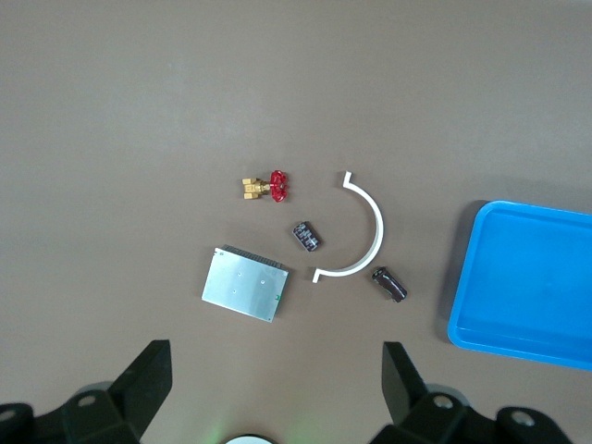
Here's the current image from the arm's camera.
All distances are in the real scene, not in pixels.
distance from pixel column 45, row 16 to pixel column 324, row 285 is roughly 654 mm
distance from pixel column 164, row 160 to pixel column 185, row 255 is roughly 173 mm
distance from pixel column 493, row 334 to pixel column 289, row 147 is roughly 494 mm
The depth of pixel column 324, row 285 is 647 mm.
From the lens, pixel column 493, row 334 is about 642 mm away.
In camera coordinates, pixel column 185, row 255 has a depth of 651 mm.
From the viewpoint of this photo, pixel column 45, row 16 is 592 mm away.
